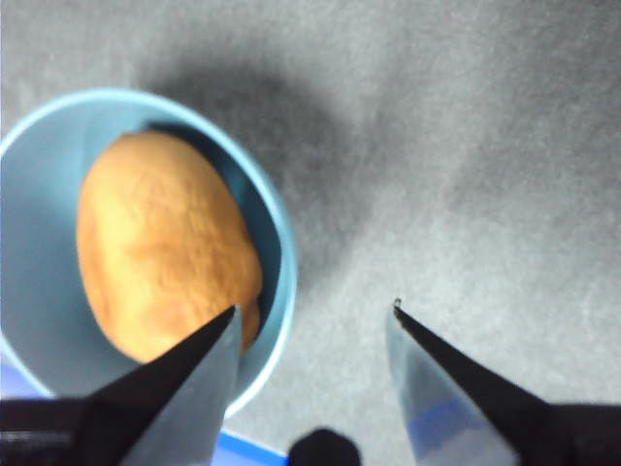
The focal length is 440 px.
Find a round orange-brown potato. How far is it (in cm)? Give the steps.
Location: (167, 252)
Endpoints: (77, 255), (248, 233)
Apparent size = sqrt((248 - 77)**2 + (255 - 233)**2) = 172 px
Actual size ~ 6.4 cm
Distance from the camera = focal length * actual size / apparent size = 440 * 6.4 / 172 = 16.4 cm
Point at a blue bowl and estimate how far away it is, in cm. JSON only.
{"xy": [52, 340], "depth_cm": 18.0}
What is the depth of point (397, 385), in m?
0.120
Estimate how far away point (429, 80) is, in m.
0.176
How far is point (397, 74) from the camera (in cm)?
17.8
